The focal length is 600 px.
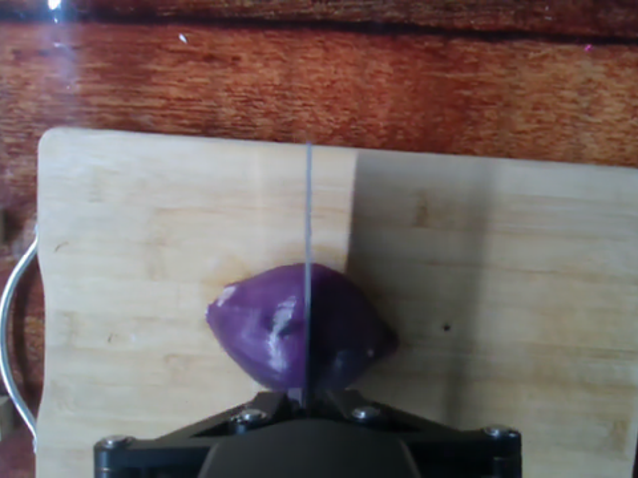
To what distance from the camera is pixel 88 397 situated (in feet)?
1.101

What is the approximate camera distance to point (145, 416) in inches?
13.24

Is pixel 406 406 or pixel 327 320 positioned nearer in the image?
pixel 327 320

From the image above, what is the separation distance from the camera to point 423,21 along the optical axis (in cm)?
32.2

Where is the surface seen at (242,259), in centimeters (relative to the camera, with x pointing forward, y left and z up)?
(32.3, 4.1, -1.1)

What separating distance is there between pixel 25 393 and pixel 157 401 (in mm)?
81

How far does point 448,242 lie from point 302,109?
10.7 centimetres

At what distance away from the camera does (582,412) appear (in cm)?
33.3

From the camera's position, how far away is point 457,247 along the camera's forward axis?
0.321 meters

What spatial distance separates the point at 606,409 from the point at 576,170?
0.437 feet

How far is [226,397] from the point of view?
1.095 ft

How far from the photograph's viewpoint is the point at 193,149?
1.037 ft

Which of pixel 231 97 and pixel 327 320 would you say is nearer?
pixel 327 320

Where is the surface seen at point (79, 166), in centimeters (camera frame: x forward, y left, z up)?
(31.8, 12.7, 3.8)

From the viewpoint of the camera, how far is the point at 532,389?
33.1 cm

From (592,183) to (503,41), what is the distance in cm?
8.9

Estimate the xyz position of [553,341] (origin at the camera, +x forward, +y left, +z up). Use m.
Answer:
(0.327, -0.127, -0.056)

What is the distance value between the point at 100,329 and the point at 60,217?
2.54 inches

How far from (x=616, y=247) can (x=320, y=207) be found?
158 mm

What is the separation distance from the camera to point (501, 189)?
12.47 inches

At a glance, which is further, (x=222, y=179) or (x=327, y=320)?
(x=222, y=179)
